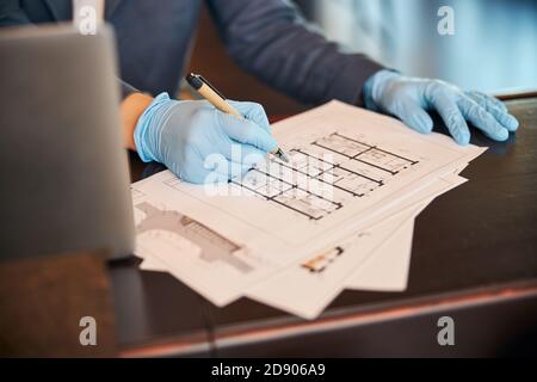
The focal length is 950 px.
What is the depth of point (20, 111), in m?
0.83
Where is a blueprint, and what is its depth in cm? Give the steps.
Location: (295, 209)
Opposite edges: (142, 257), (483, 149)
Apparent span = √((483 − 142)² + (257 − 149)²) = 358 px
True span ≈ 38.4 cm
Depth = focal length × true span / apparent span = 950 × 38.4 / 358 = 101.9 cm
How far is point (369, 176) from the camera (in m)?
1.08
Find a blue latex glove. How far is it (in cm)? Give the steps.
Location: (439, 100)
Opposite edges: (364, 87), (517, 125)
Apparent span = √((517 − 364)² + (125 − 87)²) = 158 px
True span ≈ 20.2 cm
Depth = focal length × true span / apparent span = 950 × 20.2 / 158 = 121.5 cm
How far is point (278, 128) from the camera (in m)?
1.21
